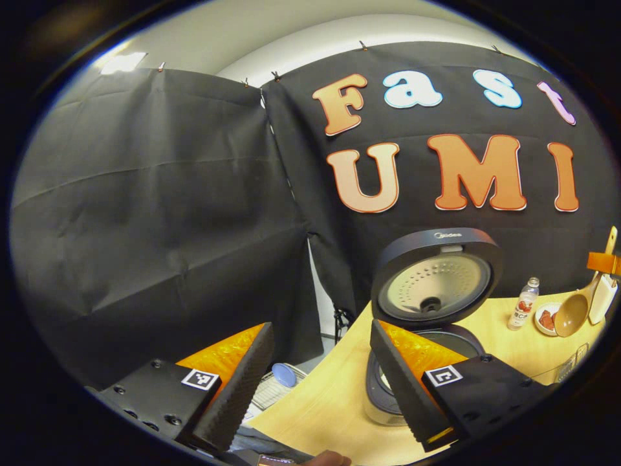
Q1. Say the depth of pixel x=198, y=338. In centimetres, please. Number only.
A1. 55.5

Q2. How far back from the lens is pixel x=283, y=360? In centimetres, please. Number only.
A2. 110.3

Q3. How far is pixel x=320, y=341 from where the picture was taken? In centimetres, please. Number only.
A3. 129.5

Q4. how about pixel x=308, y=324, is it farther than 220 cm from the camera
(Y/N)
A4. N.

